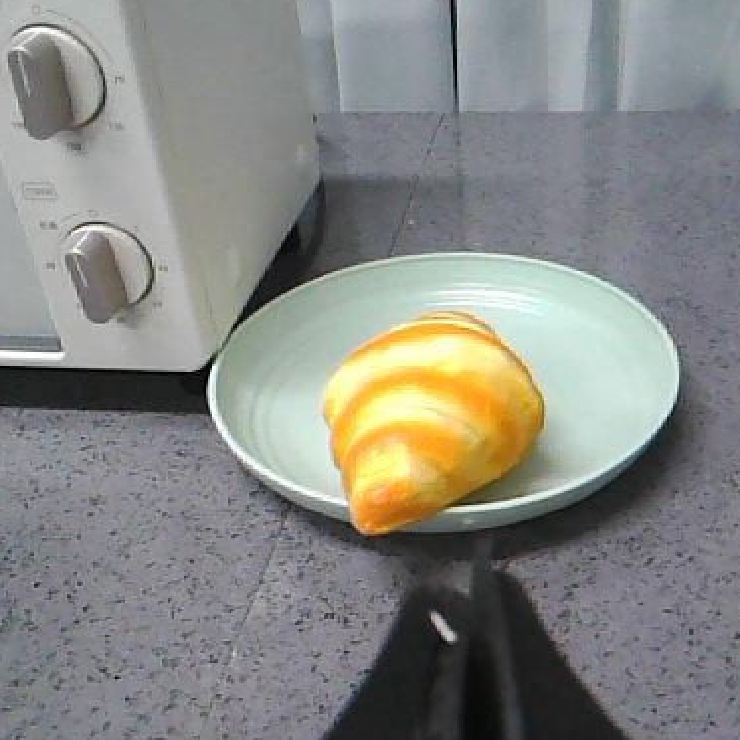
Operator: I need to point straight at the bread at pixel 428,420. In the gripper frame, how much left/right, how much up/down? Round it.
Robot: Move 0.01 m to the left and 0.05 m down.
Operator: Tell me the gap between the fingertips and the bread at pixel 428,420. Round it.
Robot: Around 0.21 m to the bread at pixel 428,420.
